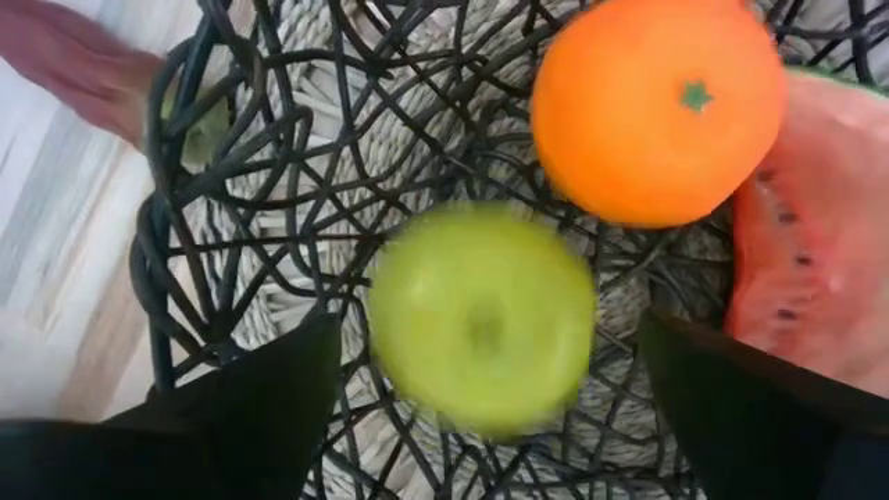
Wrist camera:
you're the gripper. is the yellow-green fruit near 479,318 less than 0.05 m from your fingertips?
Yes.
